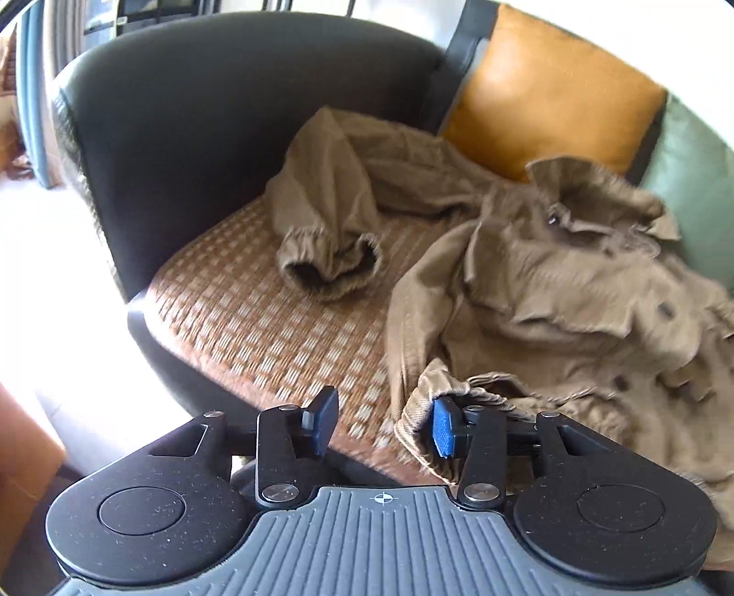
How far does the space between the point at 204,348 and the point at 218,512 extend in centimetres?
20.0

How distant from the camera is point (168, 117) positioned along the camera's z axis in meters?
0.230

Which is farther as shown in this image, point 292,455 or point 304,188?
point 304,188

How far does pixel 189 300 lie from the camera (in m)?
0.244

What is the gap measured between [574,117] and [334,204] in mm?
513

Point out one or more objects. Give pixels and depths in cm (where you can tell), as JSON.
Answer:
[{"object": "dark sofa", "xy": [184, 115], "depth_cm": 24.5}, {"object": "khaki jacket", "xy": [551, 284]}]

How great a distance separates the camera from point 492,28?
0.564 metres

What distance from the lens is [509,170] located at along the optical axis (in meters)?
0.607

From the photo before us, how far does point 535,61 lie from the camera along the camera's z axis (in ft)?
1.595

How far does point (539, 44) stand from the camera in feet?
1.519

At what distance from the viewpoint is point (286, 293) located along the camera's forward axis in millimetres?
275

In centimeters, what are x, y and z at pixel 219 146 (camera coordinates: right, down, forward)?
(-17.1, -17.3, 30.1)

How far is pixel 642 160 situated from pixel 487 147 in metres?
0.365

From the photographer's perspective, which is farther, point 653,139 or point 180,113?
point 653,139

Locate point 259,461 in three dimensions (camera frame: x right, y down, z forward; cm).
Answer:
(-2.8, 3.5, 7.1)

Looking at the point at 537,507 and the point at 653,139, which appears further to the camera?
the point at 653,139

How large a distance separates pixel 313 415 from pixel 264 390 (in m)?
0.128

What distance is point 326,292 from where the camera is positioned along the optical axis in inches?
10.98
